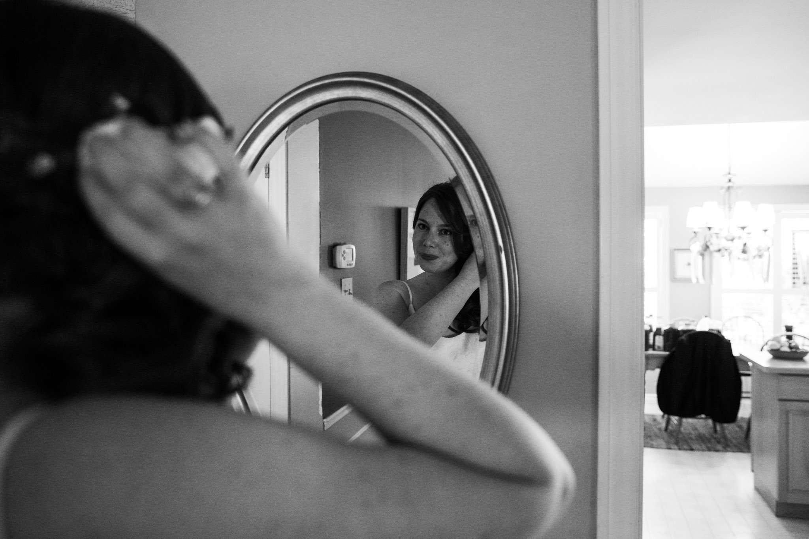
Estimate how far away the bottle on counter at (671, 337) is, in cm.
529.3
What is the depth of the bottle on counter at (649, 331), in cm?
540.6
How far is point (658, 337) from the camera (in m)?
5.316
